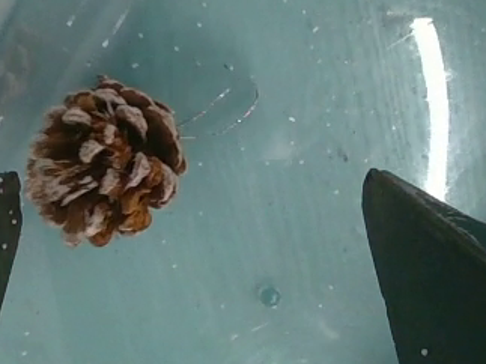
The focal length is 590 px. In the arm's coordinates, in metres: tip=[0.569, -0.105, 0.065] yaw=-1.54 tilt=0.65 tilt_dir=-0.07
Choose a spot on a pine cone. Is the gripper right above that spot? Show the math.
Pine cone: pixel (107, 163)
Where the gripper would land: (186, 164)
Offset right in the image ~ -0.021 m
Offset up in the image ~ 0.005 m
Image right, in the arm's axes = (cos(yaw), sin(yaw)) = (cos(-1.54), sin(-1.54)) = (0.031, -1.000)
Image up, in the arm's axes = (-sin(yaw), cos(yaw)) = (1.000, 0.031)
Move = offset right * image right + offset up * image up = -0.021 * (0.031, -1.000) + 0.005 * (1.000, 0.031) = (0.004, 0.021) m
New position = tip + move = (0.569, -0.105) + (0.004, 0.021) = (0.573, -0.084) m
Length of the move = sqrt(0.004**2 + 0.021**2) = 0.021 m
Lined up (within 0.02 m)? 0.021 >= 0.02, so no
